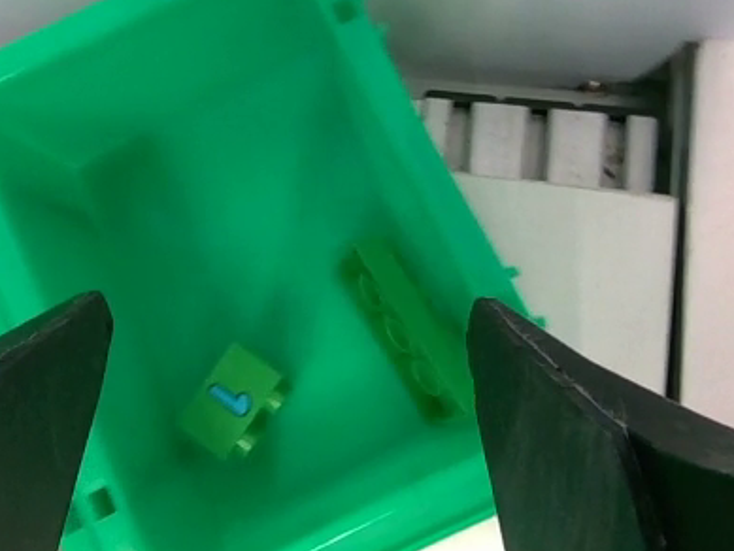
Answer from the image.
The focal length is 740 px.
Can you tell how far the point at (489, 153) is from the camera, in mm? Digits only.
290
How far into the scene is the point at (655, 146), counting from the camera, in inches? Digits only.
11.3
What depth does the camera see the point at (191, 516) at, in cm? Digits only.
22.6
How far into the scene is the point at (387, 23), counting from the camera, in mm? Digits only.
262
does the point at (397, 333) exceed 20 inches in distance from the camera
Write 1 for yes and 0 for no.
0
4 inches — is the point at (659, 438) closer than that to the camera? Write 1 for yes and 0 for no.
1
